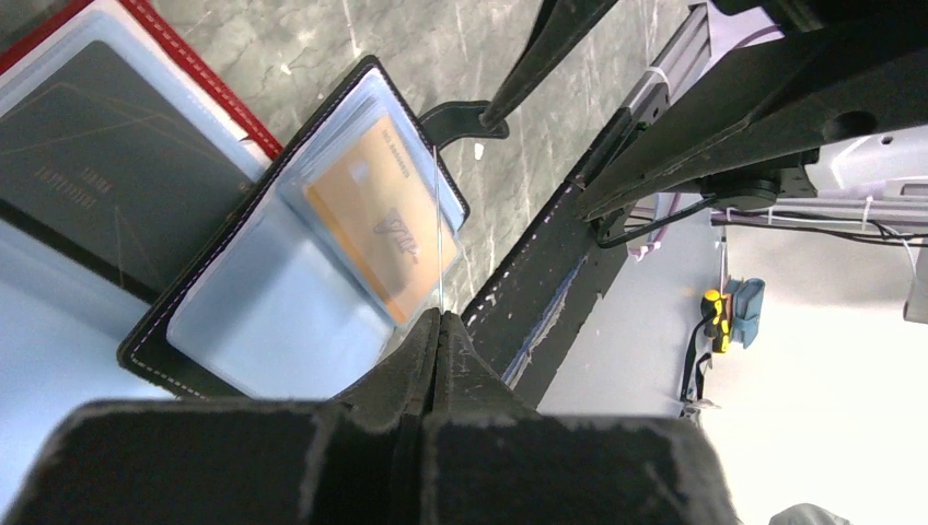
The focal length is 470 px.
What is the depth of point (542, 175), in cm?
34.1
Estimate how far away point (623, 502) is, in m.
0.030
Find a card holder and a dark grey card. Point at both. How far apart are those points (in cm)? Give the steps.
Card holder: pixel (268, 327), depth ≈ 17.8 cm
Dark grey card: pixel (124, 190), depth ≈ 14.1 cm
Offset in the image plane ≈ 5.4 cm
Depth offset = 17.8 - 14.1 = 3.7 cm
Straight-line distance = sqrt(offset in the image plane^2 + depth offset^2) = sqrt(5.4^2 + 3.7^2) = 6.5 cm
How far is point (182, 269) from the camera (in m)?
0.157
